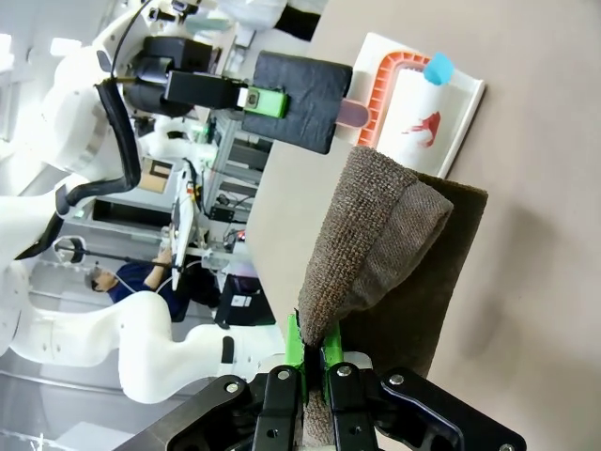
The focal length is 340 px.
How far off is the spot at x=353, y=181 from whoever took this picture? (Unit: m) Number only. 0.123
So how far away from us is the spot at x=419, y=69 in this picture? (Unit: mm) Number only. 258
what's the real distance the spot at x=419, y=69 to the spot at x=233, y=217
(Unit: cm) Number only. 189.3
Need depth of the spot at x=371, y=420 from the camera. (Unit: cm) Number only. 7.9
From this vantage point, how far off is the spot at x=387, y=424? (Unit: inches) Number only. 3.6
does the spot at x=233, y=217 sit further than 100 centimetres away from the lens Yep
